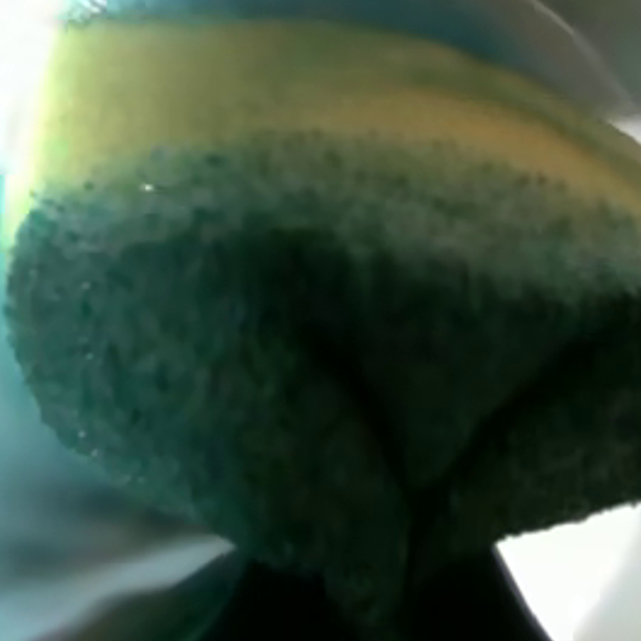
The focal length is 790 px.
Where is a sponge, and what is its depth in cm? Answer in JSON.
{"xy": [404, 324], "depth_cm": 7.3}
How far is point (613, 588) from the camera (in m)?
0.159
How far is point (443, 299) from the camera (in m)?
0.073
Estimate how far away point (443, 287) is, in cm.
7.3
